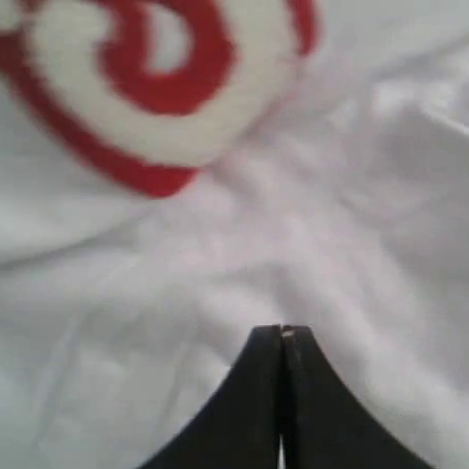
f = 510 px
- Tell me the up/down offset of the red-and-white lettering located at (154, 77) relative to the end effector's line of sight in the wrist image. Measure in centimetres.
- Up 5.8 centimeters.
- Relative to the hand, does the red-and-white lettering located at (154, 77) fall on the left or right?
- Left.
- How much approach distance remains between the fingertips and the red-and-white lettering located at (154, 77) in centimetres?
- 8.6 centimeters.
